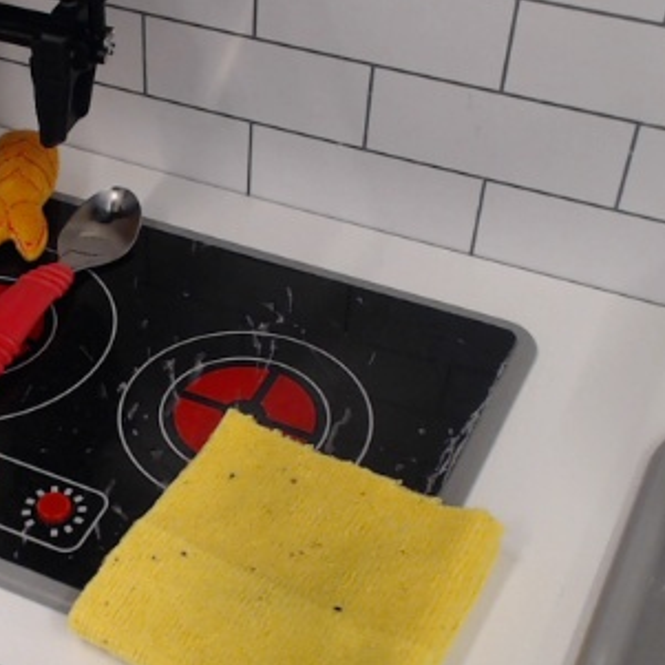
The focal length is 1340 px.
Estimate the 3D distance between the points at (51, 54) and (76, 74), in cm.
1.4
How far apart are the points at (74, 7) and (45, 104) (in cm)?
3.8
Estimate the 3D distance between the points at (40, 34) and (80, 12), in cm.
1.7
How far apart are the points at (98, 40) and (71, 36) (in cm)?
1.0
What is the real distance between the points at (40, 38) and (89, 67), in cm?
3.1
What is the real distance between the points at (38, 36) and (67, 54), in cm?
1.4
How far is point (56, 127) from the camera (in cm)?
51.5
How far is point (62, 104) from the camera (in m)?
0.506
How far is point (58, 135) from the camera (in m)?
0.518
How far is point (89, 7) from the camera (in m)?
0.482
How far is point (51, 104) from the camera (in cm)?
50.8
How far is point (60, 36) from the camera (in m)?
0.486
